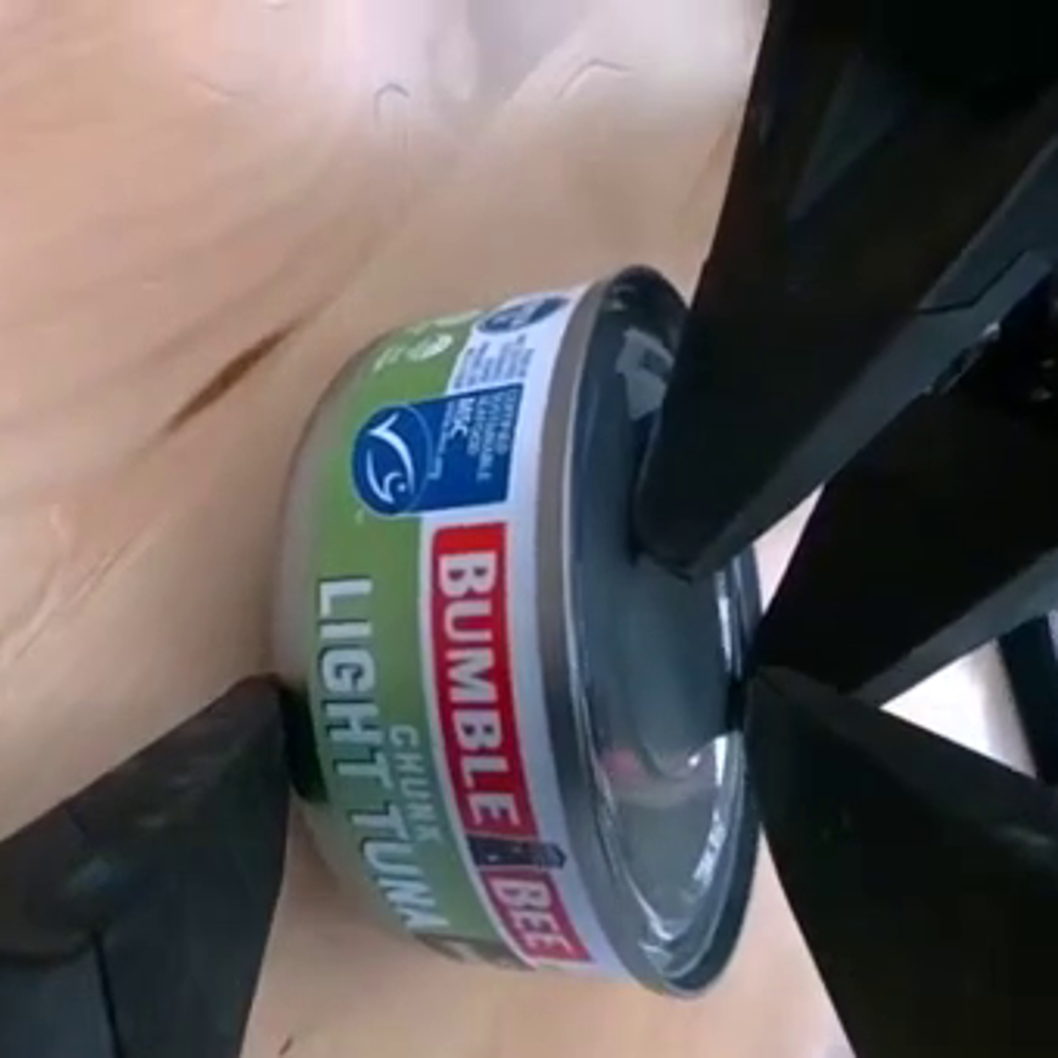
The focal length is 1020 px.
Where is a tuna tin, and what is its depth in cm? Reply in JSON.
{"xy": [508, 664], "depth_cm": 9.3}
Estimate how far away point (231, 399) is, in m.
0.11
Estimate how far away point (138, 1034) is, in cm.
6.7
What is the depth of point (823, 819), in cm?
8.7
